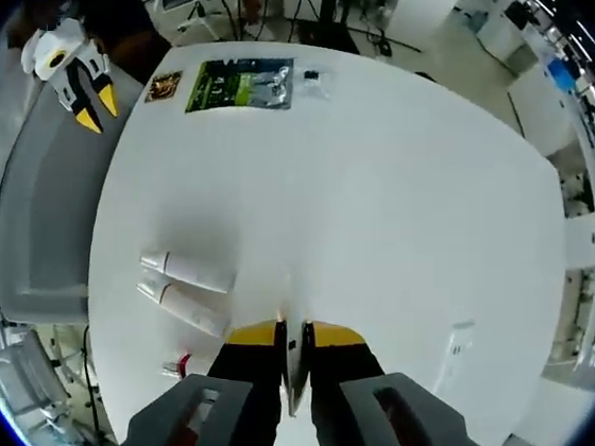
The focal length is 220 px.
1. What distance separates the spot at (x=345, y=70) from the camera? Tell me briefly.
The z-distance from the camera to the spot at (x=345, y=70) is 0.303 meters.
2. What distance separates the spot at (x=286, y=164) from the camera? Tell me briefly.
The z-distance from the camera to the spot at (x=286, y=164) is 0.271 meters.
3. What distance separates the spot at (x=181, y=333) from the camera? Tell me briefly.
The z-distance from the camera to the spot at (x=181, y=333) is 0.231 meters.
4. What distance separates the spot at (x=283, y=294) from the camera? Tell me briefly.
The z-distance from the camera to the spot at (x=283, y=294) is 0.247 meters.
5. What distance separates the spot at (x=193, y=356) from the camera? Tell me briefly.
The z-distance from the camera to the spot at (x=193, y=356) is 0.228 meters.
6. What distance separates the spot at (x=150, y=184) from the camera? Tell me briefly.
The z-distance from the camera to the spot at (x=150, y=184) is 0.257 meters.
